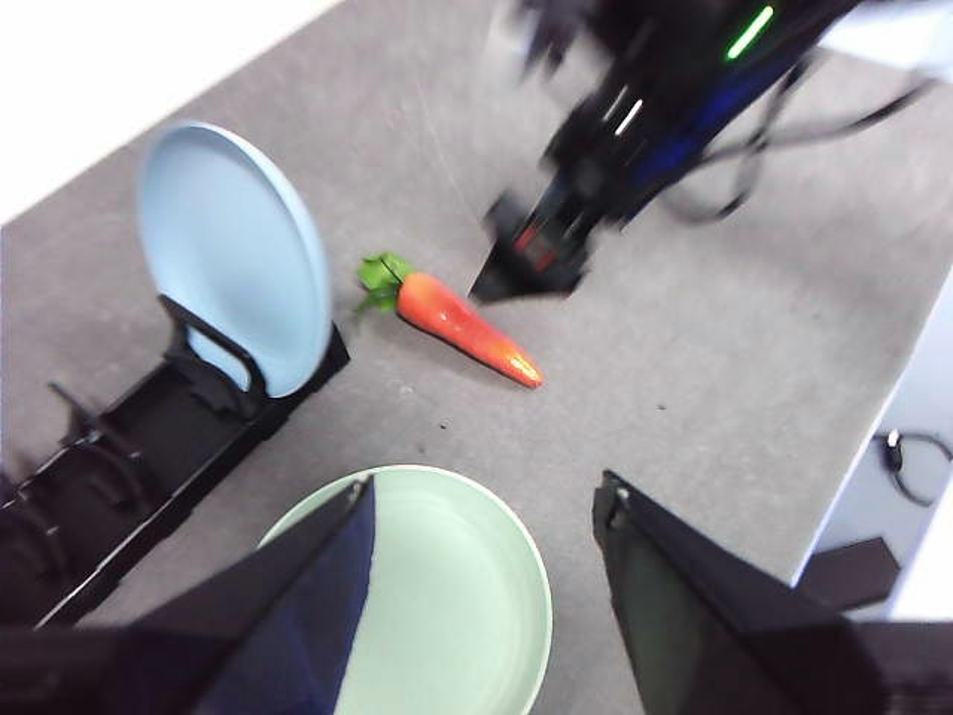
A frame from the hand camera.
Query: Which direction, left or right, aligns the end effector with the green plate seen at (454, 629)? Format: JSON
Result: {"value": "left"}
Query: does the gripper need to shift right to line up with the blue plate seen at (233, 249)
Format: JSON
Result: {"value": false}
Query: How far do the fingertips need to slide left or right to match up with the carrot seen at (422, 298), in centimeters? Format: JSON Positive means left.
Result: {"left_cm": 5.2}
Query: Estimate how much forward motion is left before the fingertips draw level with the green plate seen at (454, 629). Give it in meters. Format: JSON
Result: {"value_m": 0.220}
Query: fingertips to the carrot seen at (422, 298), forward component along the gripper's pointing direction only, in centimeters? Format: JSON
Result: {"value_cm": 40.7}
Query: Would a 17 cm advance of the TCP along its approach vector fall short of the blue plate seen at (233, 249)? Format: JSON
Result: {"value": true}
